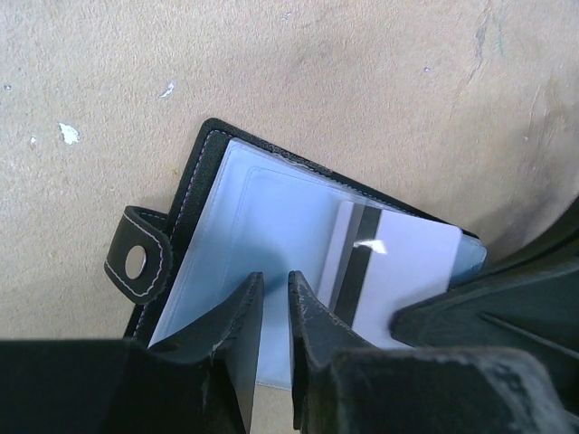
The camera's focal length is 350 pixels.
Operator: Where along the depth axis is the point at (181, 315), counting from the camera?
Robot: 14.0 centimeters
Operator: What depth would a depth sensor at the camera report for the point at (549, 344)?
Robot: 13.5 centimeters
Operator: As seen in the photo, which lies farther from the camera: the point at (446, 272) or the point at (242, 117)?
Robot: The point at (446, 272)
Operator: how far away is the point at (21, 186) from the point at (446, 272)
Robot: 17.3 centimeters
